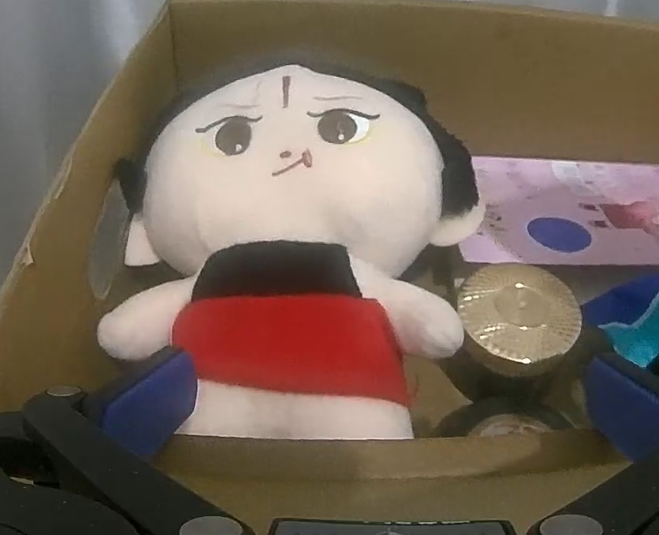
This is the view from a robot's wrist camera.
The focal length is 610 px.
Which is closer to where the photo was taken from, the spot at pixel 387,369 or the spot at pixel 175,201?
spot at pixel 387,369
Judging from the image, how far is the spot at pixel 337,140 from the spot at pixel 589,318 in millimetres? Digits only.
129
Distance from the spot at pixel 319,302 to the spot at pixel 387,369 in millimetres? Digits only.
31
